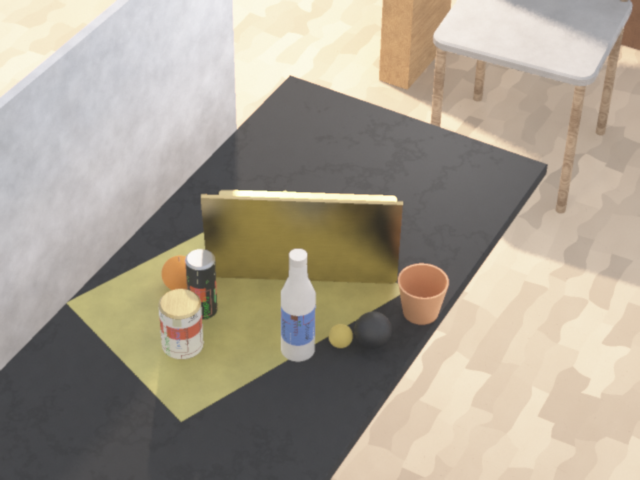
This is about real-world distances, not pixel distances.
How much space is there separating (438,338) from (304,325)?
47.26 inches

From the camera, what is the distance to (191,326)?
2.610m

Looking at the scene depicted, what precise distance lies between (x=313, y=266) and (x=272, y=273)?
3.17 inches

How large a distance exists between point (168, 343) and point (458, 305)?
4.446 ft

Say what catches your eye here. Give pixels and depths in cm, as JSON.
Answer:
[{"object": "cup", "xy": [422, 292], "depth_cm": 276.8}, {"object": "laptop", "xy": [308, 226], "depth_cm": 269.1}]

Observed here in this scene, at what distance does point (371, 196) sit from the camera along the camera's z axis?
9.768 ft

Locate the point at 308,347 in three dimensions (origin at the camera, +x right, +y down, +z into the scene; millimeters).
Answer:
(-20, 190, 2648)

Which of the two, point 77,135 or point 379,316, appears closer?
point 379,316

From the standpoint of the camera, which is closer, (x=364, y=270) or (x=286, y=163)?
(x=364, y=270)

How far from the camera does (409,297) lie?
2.682 m

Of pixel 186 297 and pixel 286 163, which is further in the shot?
pixel 286 163

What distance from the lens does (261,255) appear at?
276.0 centimetres

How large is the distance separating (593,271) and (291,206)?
151.1 cm

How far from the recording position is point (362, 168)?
10.042ft

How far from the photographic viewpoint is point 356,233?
2701 mm

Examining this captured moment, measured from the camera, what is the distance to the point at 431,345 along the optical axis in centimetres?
373.8

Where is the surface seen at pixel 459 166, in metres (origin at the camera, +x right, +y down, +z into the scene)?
(0.286, -0.150, 3.069)

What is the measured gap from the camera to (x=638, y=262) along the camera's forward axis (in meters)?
3.970
